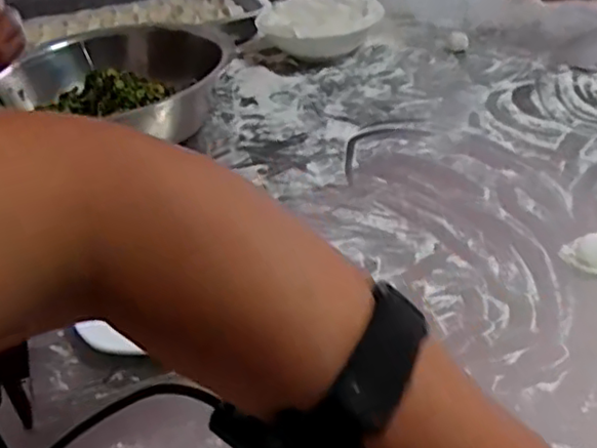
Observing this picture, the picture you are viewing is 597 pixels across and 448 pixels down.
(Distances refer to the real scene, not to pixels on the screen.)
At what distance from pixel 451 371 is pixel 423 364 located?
0.012 m

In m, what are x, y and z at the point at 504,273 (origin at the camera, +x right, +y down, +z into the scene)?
(0.162, 0.039, 0.512)

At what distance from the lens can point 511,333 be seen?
457mm

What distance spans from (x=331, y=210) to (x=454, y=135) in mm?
176

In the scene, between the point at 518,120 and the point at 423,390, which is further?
the point at 518,120

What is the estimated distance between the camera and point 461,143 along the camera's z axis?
2.213 feet

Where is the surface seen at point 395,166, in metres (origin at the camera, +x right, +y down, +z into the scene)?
(0.097, -0.057, 0.650)

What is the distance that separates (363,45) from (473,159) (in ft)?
1.066

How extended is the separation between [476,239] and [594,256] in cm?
9.3

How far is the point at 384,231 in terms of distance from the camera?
572 millimetres

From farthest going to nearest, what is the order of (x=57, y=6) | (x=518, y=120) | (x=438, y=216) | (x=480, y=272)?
(x=57, y=6)
(x=518, y=120)
(x=438, y=216)
(x=480, y=272)

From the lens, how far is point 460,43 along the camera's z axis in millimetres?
857

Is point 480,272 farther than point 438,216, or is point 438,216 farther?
point 438,216

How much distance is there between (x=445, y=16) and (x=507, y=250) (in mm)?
524

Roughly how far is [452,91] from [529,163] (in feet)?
0.593

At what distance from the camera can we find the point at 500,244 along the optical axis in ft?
1.774

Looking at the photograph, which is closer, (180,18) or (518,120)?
(518,120)

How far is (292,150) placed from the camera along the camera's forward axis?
695 millimetres

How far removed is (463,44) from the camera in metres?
0.858

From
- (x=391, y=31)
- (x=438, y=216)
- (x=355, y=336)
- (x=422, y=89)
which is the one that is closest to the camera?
(x=355, y=336)

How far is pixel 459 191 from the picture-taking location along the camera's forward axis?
60.3 cm

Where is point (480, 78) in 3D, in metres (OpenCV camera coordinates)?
(0.221, -0.177, 0.788)

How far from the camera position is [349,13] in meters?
0.901
